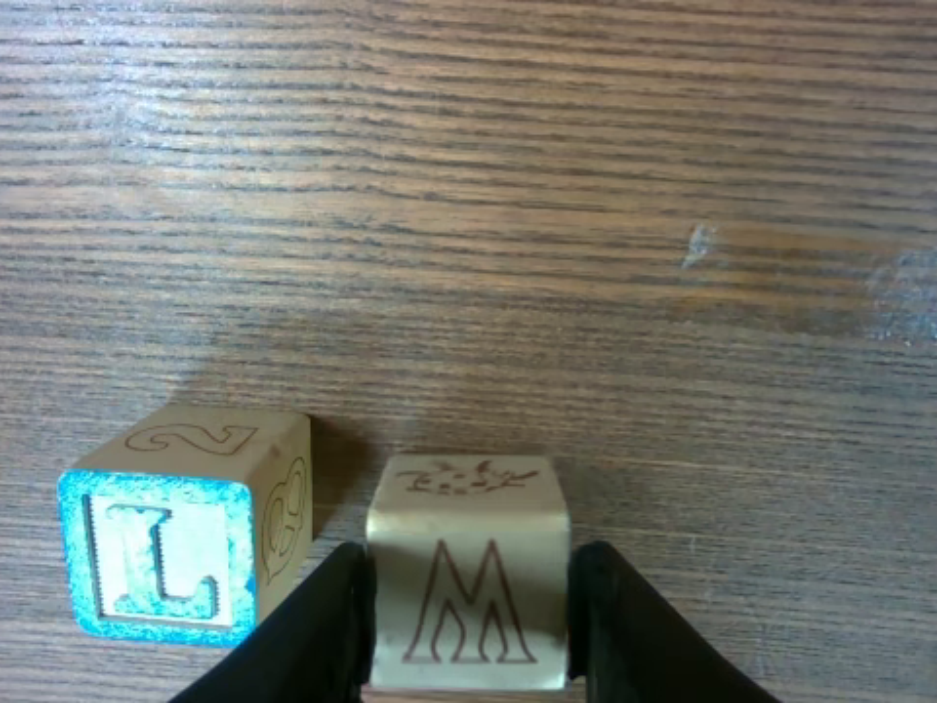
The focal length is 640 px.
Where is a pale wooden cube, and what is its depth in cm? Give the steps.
Position in the image: (467, 524)
Edge pixels: (377, 573), (567, 573)
Apparent span = 567 - 377 = 190 px
Real span ≈ 2.8 cm
Distance = focal length · real span / apparent span = 640 · 2.8 / 190 = 9.4 cm
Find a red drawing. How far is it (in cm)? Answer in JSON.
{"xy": [485, 608], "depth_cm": 9.4}
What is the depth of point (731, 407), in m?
0.12
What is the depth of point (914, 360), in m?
0.11
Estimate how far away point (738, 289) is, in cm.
11.2
